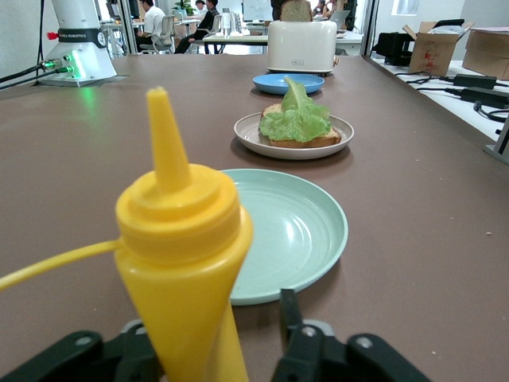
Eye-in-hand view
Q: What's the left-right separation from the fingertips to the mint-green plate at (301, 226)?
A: right by 2.2 in
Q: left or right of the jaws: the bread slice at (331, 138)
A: right
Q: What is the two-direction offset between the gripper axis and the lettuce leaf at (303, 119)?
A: right by 3.5 in; up by 5.4 in
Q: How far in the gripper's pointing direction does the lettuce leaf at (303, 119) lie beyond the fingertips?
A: roughly 13.4 in
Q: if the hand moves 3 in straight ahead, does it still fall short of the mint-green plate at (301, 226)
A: yes
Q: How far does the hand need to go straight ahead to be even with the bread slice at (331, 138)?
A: roughly 13.2 in
